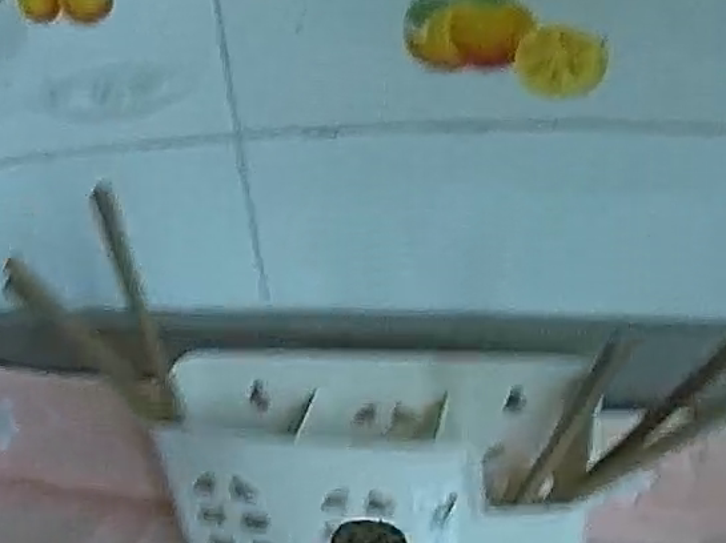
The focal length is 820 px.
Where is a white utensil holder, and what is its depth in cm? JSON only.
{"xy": [288, 446], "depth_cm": 33.0}
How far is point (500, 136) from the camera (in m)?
0.399
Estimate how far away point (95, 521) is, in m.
0.511
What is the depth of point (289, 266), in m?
0.472
